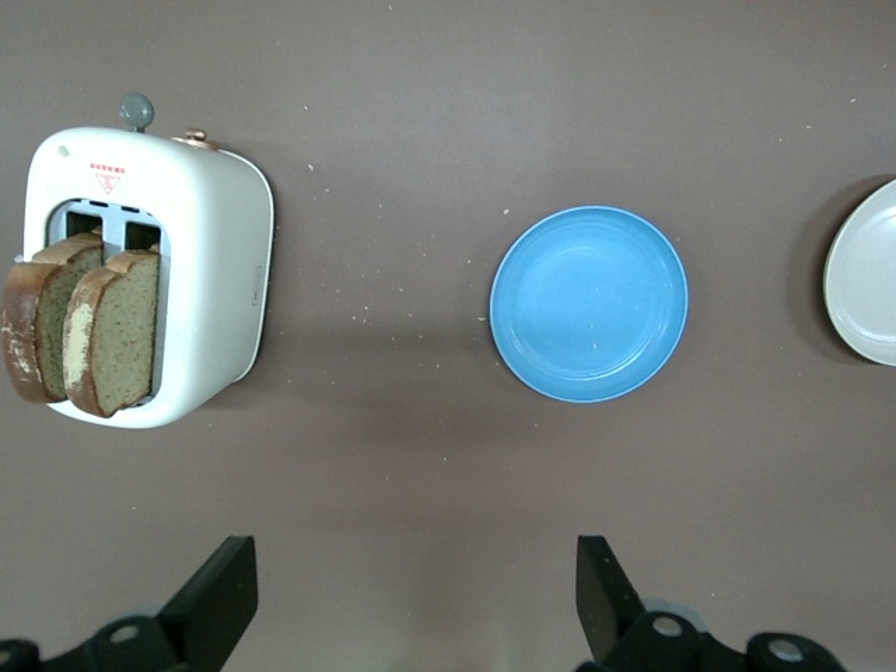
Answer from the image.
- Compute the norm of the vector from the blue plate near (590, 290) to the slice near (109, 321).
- About 41.9 cm
